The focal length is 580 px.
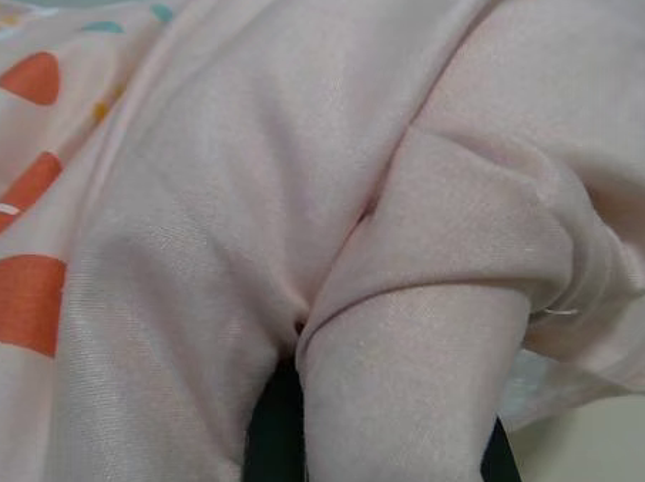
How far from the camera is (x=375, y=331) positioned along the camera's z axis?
0.07 metres

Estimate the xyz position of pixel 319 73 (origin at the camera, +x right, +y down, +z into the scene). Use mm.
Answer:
(0, -23, 80)

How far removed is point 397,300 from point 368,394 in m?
0.01

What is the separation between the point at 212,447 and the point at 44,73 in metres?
0.10

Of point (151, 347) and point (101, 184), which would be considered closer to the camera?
point (151, 347)

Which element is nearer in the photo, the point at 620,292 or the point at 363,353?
the point at 363,353

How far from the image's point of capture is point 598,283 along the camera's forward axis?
0.290 ft

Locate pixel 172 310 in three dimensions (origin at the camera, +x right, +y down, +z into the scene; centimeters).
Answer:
(-1.9, 0.9, 7.3)

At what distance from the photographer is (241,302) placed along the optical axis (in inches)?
3.01

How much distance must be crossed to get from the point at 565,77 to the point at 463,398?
4.9 centimetres

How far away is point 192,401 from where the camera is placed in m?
0.07

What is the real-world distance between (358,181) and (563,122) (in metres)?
0.03

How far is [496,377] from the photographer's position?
6.6 cm

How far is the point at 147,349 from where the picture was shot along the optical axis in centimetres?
7.2

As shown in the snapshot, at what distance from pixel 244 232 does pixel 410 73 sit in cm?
3.1

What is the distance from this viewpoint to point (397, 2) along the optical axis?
0.280 ft

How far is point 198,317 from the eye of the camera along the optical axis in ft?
0.24

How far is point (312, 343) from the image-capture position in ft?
0.24

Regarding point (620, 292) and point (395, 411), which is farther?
point (620, 292)

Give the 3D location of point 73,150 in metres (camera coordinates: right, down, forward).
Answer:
(-0.054, -0.020, 0.125)
